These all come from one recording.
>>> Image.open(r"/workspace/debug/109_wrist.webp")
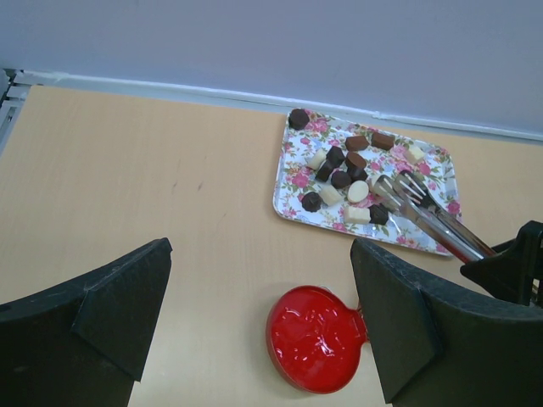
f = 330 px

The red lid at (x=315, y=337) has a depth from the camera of 36.4 centimeters.
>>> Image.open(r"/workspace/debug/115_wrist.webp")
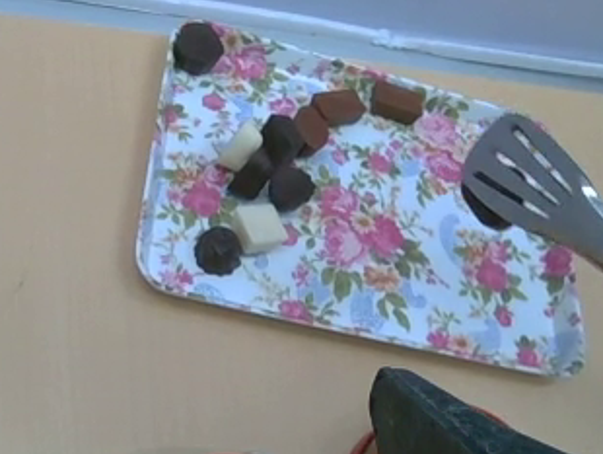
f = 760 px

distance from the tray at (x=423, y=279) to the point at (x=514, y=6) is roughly 25.7 centimeters
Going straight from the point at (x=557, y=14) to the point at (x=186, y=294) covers 40.5 centimeters.
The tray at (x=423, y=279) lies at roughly 50.1 centimeters from the camera.
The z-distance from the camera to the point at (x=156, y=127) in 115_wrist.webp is 46.3 centimeters.
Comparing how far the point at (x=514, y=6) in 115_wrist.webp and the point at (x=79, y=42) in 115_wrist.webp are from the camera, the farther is the point at (x=514, y=6) in 115_wrist.webp.
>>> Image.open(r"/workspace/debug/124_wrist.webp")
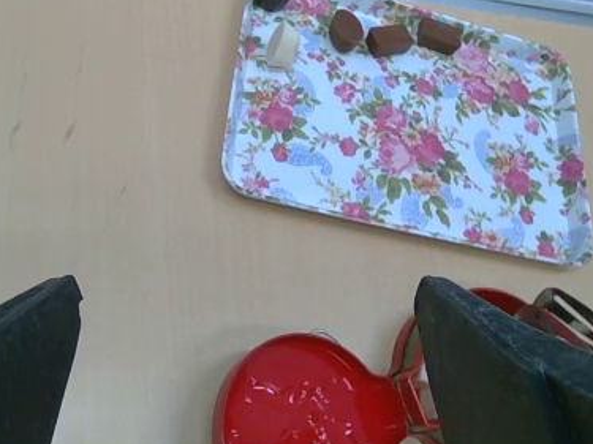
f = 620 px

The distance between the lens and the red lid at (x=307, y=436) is 34.3 centimeters.
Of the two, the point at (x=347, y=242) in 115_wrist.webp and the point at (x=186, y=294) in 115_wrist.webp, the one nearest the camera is the point at (x=186, y=294) in 115_wrist.webp.
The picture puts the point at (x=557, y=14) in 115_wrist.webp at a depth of 65.0 centimeters.
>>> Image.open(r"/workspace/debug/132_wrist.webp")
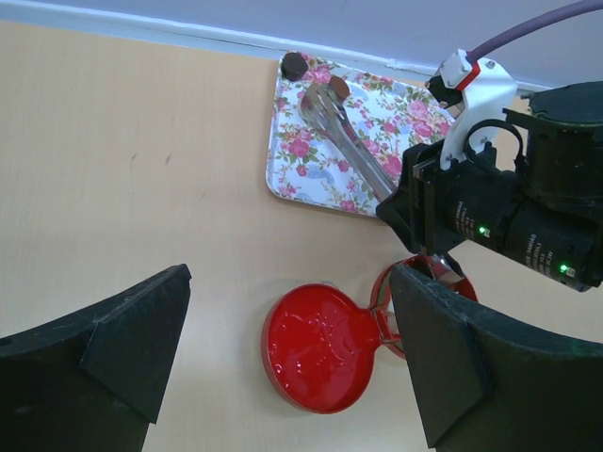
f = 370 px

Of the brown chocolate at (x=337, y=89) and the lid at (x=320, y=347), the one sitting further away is the brown chocolate.
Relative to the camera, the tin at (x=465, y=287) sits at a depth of 39.4 centimeters.
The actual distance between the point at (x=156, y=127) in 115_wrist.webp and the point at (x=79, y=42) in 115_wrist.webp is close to 8.6 centimeters.
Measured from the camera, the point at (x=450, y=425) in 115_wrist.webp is 11.4 centimeters away.
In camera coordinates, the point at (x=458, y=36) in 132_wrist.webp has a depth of 52.0 centimeters.
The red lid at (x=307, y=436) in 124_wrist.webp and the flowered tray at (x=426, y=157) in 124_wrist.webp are 23.6 centimeters apart.
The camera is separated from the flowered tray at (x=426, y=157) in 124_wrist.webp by 48.0 centimeters.
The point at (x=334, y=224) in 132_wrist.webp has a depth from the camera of 41.3 centimeters.
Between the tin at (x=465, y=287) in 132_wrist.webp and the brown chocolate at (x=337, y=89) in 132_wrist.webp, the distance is 28.2 centimeters.
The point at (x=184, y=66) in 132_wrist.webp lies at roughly 42.7 centimeters from the camera.
